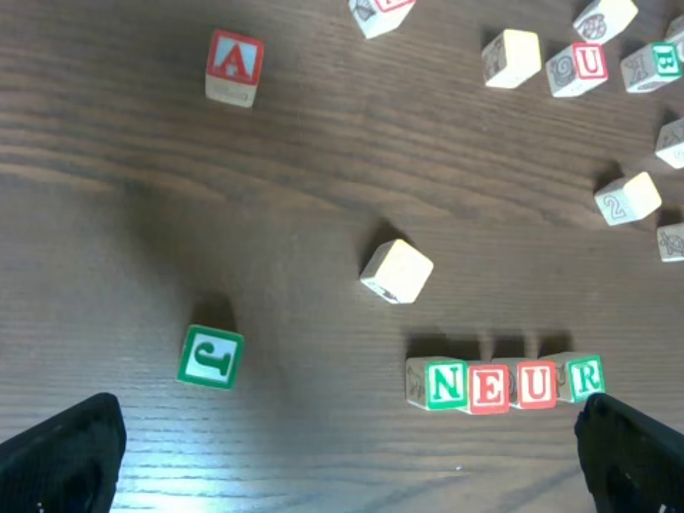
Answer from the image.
Q: Which object would measure longer with a ruler, the green cube seen at (x=211, y=354) or the pale-sided cube seen at (x=512, y=61)?
A: pale-sided cube
Q: The green cube seen at (x=211, y=354) stays where it is. Does the pale-sided cube seen at (x=512, y=61) need to be moved left or right to reach it?
A: left
Q: To reach the pale-sided cube seen at (x=512, y=61) in this image, which way should the green cube seen at (x=211, y=354) go vertically?
A: up
